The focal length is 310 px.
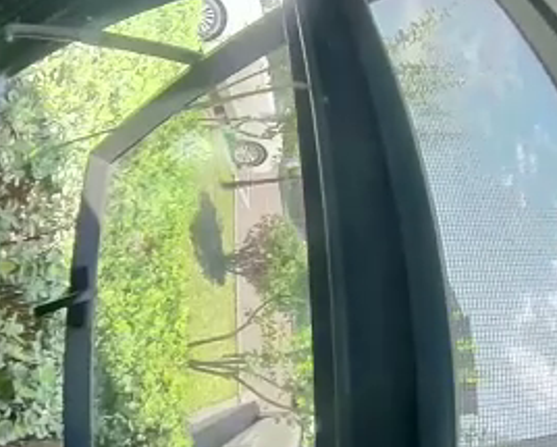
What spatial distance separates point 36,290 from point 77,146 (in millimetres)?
377

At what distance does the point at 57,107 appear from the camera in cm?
67.9

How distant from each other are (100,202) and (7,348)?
0.346 meters

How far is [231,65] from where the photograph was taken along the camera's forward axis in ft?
1.491

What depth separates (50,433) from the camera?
0.459m

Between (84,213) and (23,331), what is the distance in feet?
0.887

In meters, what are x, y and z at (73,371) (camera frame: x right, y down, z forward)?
(-0.366, 0.246, 0.451)

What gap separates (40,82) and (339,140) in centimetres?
84.2

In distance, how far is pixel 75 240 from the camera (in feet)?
1.834

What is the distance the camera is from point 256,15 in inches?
17.82

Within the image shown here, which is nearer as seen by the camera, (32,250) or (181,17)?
(181,17)

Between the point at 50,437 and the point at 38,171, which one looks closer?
the point at 50,437

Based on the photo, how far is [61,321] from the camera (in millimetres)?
568

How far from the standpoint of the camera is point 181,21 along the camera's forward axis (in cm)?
44.9

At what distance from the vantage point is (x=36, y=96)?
2.072 feet

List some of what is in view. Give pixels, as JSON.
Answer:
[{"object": "bar", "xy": [327, 254]}]

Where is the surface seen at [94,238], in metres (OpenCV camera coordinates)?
(-0.360, 0.016, 0.570)
